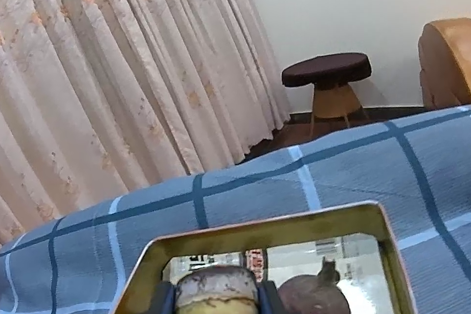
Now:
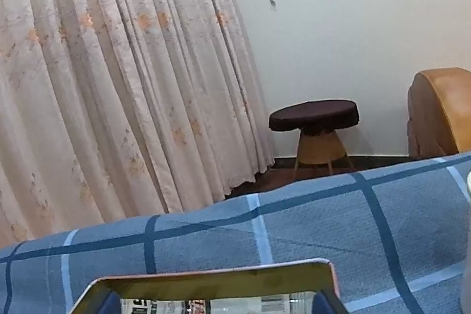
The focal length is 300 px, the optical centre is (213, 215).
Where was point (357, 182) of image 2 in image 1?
[390, 130]
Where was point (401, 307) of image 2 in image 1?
[441, 244]
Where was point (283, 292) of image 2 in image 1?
[336, 235]
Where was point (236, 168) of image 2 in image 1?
[254, 126]
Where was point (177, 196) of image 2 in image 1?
[197, 158]
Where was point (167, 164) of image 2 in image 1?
[184, 128]
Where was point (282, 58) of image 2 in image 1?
[288, 14]
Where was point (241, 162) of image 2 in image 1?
[257, 120]
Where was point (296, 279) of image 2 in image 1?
[347, 222]
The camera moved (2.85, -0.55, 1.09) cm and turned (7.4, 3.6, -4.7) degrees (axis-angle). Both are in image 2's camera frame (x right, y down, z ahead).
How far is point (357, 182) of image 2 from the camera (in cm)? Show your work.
Same point in image 1: (390, 130)
Lens distortion: too large to triangulate
Depth by eye ≈ 25.4 cm
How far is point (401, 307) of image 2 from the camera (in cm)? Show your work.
Same point in image 1: (441, 244)
Lens distortion: too large to triangulate
Depth by eye ≈ 18.7 cm
